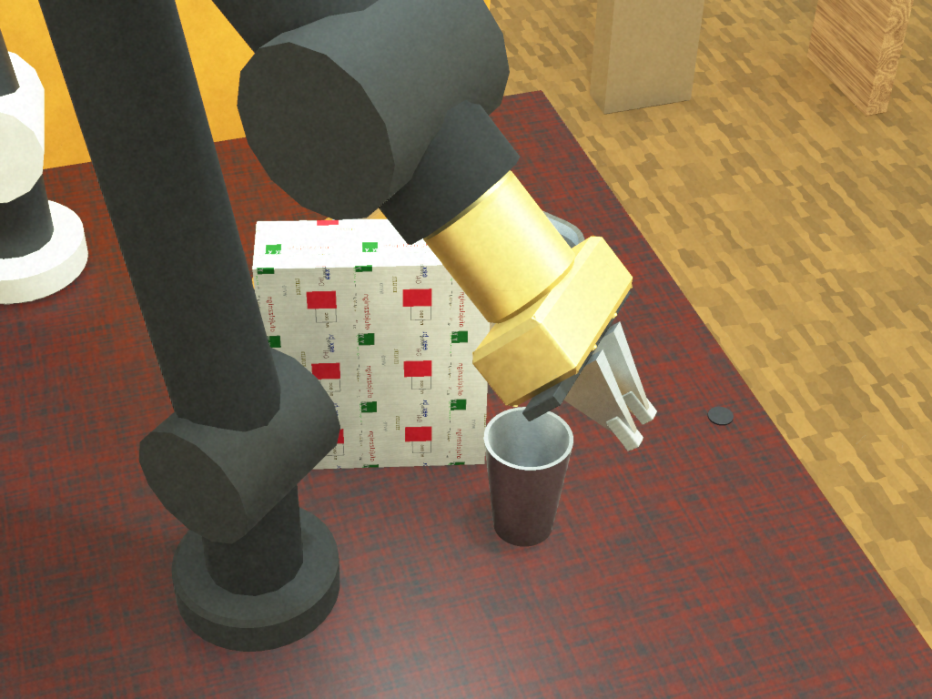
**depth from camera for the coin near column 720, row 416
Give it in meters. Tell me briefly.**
Somewhere near 1.215 m.

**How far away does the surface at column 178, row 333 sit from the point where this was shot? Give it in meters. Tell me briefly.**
Maybe 0.875 m.

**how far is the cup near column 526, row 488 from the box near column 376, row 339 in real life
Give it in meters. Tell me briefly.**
Straight line: 0.158 m.

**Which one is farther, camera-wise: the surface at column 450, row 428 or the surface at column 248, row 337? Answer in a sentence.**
My answer is the surface at column 450, row 428.

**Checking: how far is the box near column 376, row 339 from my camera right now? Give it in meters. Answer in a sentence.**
It's roughly 1.075 m from the lens.

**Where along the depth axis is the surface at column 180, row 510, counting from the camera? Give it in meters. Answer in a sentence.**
It's roughly 0.962 m from the lens.

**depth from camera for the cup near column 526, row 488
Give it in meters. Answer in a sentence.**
I'd say 1.051 m.

